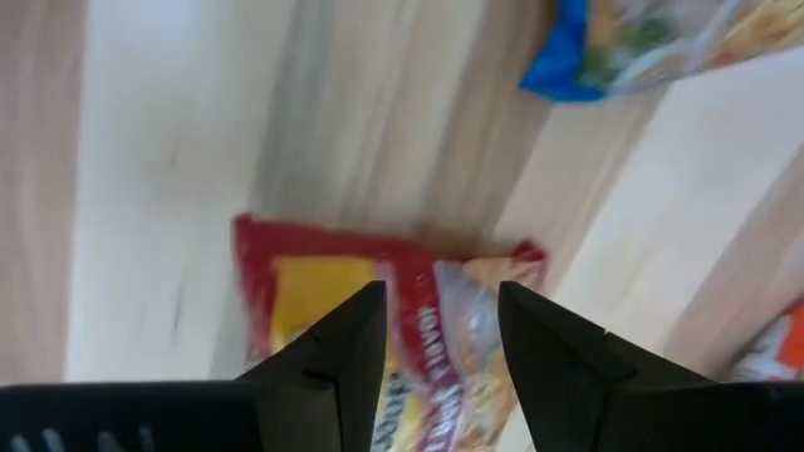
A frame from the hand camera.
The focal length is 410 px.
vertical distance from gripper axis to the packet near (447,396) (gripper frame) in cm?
4.5 cm down relative to the gripper axis.

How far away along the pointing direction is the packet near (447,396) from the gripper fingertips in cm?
1.4 cm along the approach axis.

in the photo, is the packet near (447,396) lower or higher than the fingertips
In the photo, the packet near (447,396) appears lower than the fingertips.

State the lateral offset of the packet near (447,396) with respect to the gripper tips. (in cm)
0.4 cm right, roughly.

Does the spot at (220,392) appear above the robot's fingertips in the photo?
No.

